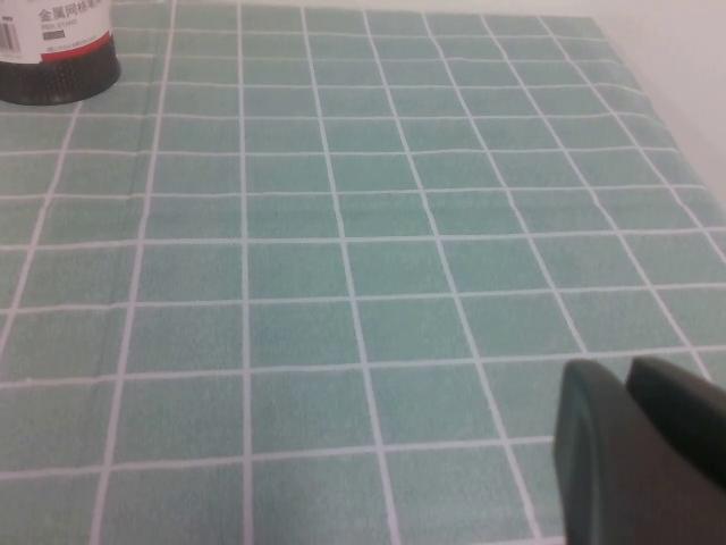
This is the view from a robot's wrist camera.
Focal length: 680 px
Prompt: Range to point (511, 518)?
Response: 0.26 meters.

Prompt: Range to point (438, 505)?
Response: 0.26 meters.

Prompt: Range to point (318, 201)?
Response: 0.40 meters.

Prompt: Range to point (442, 419)?
Response: 0.29 meters.

Prompt: Range to point (66, 468)?
Response: 0.25 meters.

Prompt: Range to point (638, 382)?
Response: 0.10 meters.

Prompt: distance from camera to point (442, 259)?
Response: 0.37 meters.

